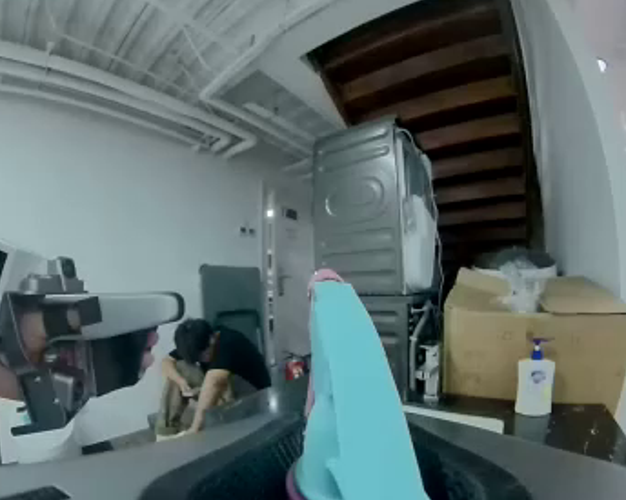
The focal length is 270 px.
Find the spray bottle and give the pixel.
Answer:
[337,446]

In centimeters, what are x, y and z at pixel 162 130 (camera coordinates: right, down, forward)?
(-130.6, -104.1, 220.4)

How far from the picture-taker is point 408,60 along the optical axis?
1.605m

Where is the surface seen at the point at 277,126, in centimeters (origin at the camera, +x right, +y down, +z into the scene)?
(-32.7, -109.2, 236.2)

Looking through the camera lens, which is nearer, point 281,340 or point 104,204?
point 104,204

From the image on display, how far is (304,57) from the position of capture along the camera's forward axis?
5.489ft

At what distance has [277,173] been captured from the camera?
3.268 meters

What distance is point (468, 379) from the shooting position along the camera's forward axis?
68.7 centimetres

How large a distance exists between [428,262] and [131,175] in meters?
2.299

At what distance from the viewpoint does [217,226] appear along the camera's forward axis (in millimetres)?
2629

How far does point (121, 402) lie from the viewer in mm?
1677

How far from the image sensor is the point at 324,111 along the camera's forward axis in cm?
213.2

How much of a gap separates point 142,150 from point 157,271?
1.036 m

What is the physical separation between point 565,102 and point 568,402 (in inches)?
52.86

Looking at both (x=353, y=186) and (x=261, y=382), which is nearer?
(x=353, y=186)

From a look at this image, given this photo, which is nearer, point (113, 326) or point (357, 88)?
point (113, 326)

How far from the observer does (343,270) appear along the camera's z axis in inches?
50.82

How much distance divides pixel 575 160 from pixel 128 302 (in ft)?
5.319
